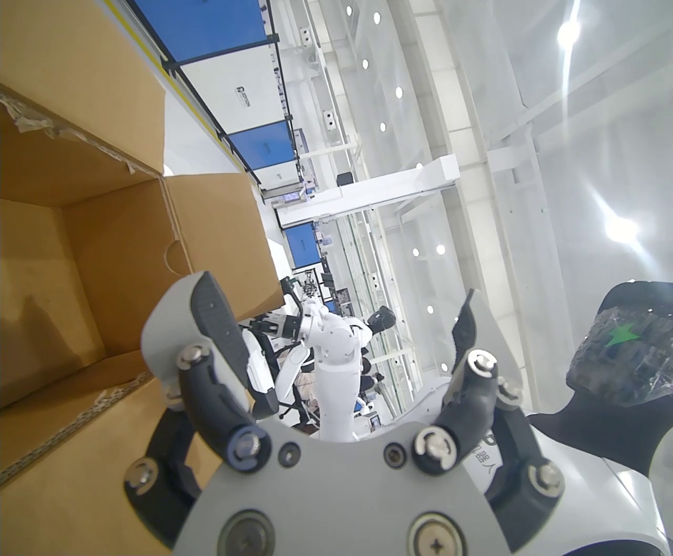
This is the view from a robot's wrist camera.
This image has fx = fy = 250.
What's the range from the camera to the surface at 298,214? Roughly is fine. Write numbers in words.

six hundred twenty centimetres

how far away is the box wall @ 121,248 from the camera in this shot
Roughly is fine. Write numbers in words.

thirty-three centimetres

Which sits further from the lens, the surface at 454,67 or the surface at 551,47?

the surface at 454,67

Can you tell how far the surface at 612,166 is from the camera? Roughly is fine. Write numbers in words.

three hundred eight centimetres

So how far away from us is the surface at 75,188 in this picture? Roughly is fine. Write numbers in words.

twenty-nine centimetres

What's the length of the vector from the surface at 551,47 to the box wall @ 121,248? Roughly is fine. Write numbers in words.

five hundred thirty-four centimetres

